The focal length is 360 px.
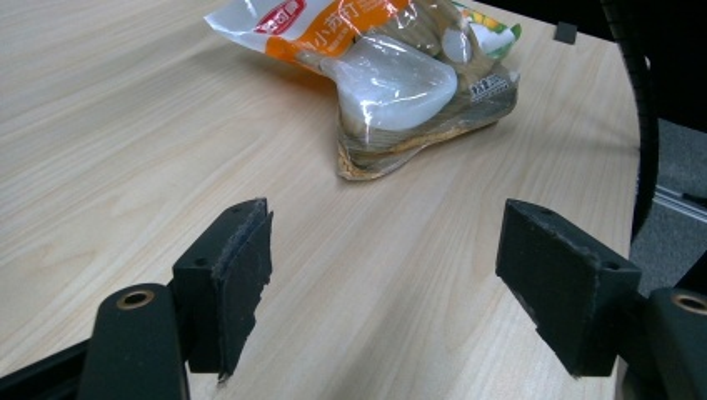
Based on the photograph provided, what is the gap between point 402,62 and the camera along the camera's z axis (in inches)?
9.43

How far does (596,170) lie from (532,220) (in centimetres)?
20.3

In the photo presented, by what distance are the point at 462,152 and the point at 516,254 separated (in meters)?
0.164

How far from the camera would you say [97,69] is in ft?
0.913

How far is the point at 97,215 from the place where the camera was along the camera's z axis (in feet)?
0.631

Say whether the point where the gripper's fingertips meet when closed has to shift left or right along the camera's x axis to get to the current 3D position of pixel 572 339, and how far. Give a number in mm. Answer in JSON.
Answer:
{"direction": "right", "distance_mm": 35}

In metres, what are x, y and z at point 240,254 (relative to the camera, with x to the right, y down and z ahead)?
(-0.024, 0.012, 0.079)

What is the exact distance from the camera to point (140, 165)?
218 millimetres

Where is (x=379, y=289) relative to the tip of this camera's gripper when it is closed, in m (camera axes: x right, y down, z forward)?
(0.003, 0.038, 0.065)

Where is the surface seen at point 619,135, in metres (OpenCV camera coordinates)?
(0.206, -0.049, 0.275)

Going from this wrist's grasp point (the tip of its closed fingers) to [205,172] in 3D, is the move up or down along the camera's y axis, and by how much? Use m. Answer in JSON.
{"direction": "up", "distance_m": 0.023}

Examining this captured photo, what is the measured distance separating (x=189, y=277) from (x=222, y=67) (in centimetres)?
26.6

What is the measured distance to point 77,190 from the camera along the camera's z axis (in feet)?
0.663

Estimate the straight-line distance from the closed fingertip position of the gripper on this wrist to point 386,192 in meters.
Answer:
0.108

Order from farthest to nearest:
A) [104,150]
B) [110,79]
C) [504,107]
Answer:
[110,79], [504,107], [104,150]

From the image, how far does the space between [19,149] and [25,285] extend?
0.338 feet

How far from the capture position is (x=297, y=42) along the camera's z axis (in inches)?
10.33

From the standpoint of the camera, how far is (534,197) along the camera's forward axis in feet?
0.741

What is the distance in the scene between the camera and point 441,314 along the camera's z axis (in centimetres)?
17.2

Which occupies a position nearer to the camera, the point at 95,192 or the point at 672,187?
the point at 95,192

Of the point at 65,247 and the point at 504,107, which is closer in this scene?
the point at 65,247

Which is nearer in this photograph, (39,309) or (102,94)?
(39,309)

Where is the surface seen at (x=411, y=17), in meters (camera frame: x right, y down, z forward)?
(0.043, -0.132, 0.260)

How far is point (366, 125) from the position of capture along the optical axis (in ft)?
0.694

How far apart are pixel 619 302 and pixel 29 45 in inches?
16.14

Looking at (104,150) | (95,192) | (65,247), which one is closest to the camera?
(65,247)

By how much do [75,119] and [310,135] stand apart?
6.21 inches
